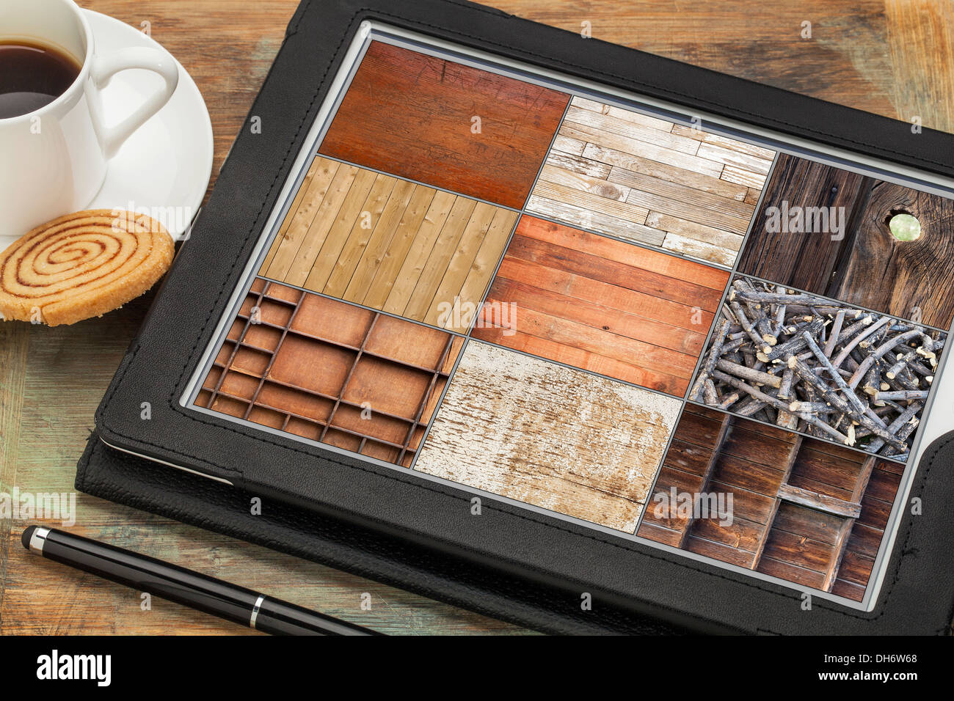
required jaw opening for the stylus pen at (x=186, y=586): 1 centimeter
the cup handle at (x=147, y=107) observed depth: 37 centimeters
the stylus pen at (x=186, y=586) depth: 35 centimeters
grip width for the cup handle at (x=147, y=107): 2 centimeters
